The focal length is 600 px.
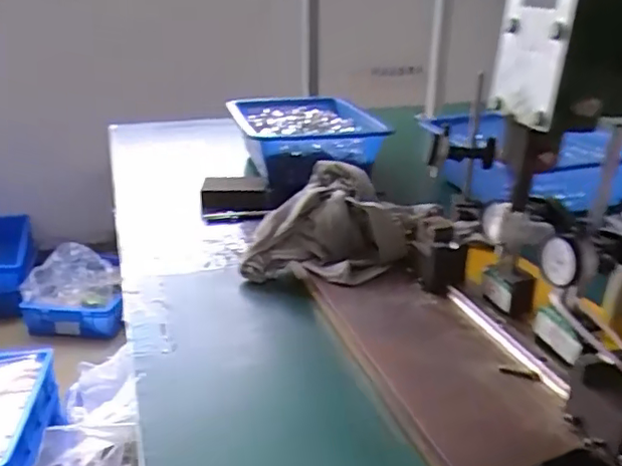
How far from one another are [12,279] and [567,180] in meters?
2.035

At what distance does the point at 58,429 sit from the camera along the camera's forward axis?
4.027ft

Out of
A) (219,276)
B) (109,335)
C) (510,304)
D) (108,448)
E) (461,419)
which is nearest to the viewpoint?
(461,419)

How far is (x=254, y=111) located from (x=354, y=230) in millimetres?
497

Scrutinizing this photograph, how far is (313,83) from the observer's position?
1.313 meters

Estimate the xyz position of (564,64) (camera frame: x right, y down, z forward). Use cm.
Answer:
(15.9, -10.6, 38.0)

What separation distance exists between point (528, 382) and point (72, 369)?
5.763 feet

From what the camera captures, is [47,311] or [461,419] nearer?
[461,419]

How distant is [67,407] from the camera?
4.869 feet

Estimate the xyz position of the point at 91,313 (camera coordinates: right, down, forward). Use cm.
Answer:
(-70.1, 25.9, 191.4)

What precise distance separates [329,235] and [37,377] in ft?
3.605

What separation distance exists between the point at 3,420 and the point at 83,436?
0.201m

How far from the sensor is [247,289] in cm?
66.7

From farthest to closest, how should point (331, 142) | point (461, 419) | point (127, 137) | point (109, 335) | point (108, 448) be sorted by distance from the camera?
point (109, 335) → point (127, 137) → point (108, 448) → point (331, 142) → point (461, 419)

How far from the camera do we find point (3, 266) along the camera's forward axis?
2159 mm

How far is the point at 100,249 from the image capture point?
2.383 m

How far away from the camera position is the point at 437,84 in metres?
1.436

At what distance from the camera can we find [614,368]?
1.354 ft

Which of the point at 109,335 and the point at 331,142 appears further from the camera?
the point at 109,335

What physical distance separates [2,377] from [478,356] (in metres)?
1.310

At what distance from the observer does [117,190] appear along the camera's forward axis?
1762 millimetres

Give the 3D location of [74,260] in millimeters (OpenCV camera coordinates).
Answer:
(-839, 98, 2124)

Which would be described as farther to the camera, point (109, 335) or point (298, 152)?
point (109, 335)
